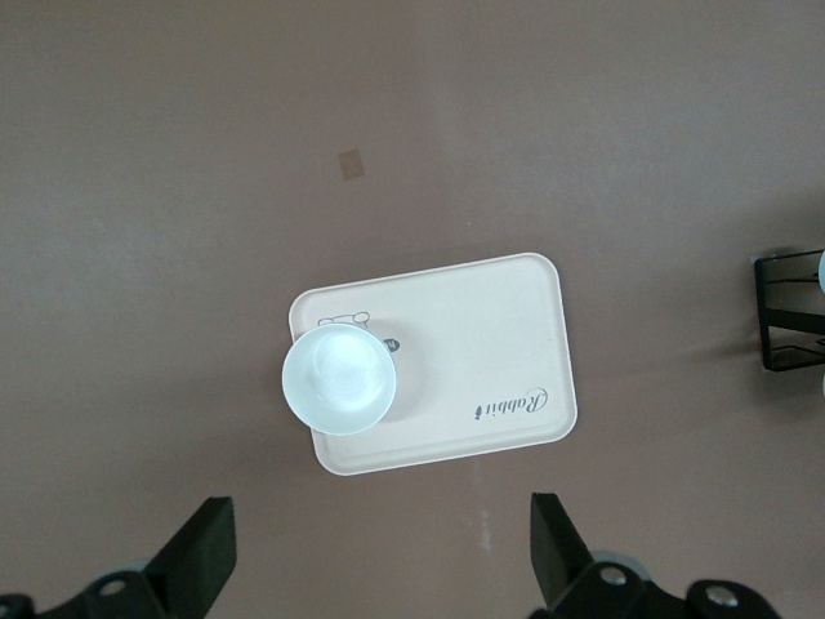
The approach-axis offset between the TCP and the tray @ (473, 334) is 40.8 cm.
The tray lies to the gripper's right.
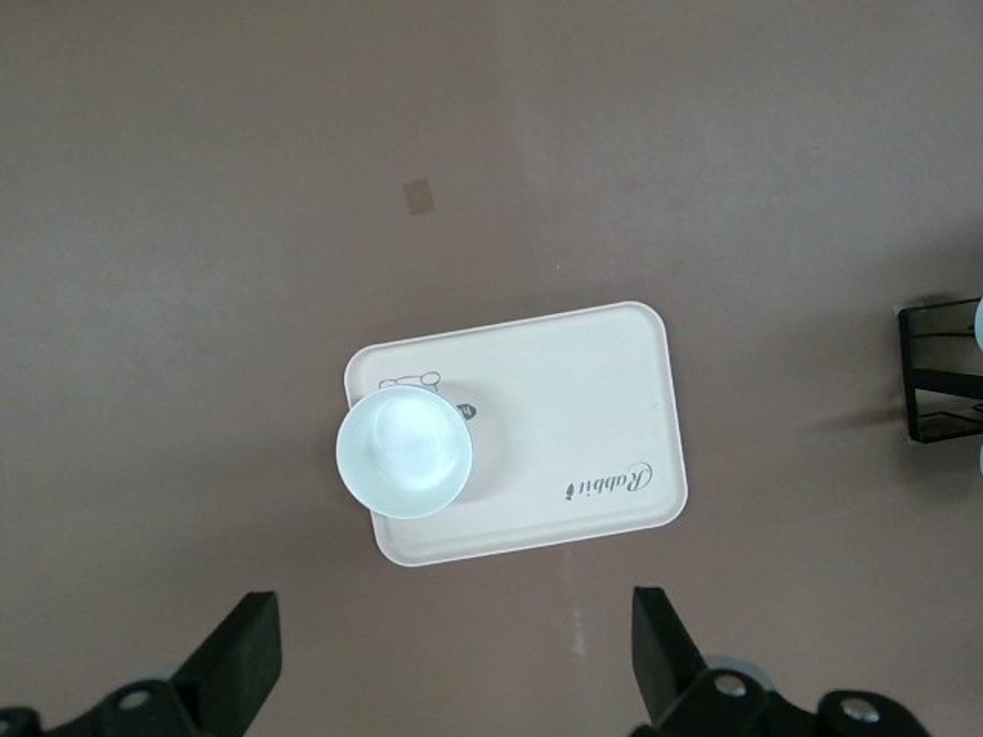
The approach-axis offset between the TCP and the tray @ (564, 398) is 40.9 cm.
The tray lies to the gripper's right.
